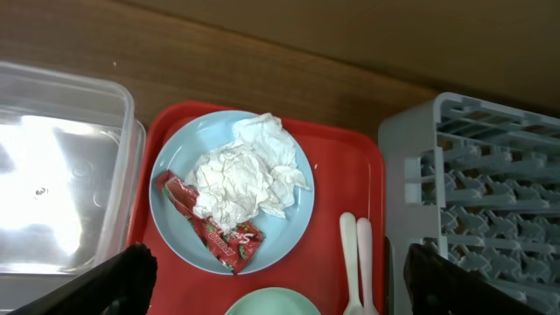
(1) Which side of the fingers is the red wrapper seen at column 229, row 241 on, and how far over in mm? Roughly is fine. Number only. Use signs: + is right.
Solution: -56
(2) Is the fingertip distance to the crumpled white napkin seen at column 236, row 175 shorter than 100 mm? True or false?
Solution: false
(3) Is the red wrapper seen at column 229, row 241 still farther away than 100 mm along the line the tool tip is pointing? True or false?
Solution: true
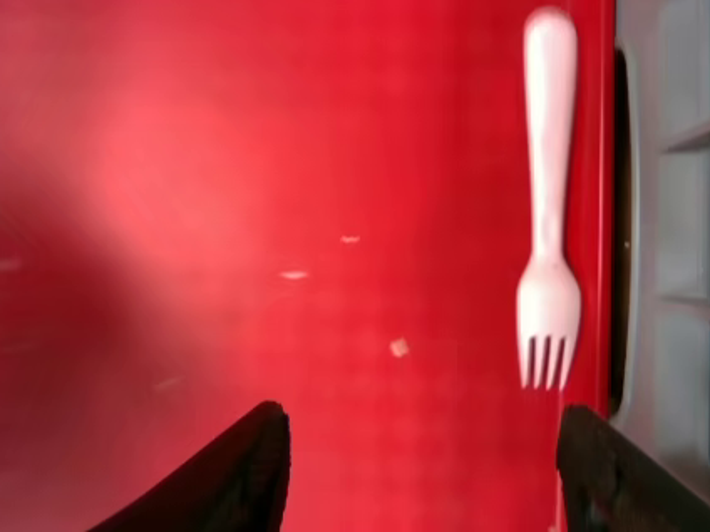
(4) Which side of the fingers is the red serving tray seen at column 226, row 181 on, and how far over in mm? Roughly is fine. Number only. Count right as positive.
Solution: -88
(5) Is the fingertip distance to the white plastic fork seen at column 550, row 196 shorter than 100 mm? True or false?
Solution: false
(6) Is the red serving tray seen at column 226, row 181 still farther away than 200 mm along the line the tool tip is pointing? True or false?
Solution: false
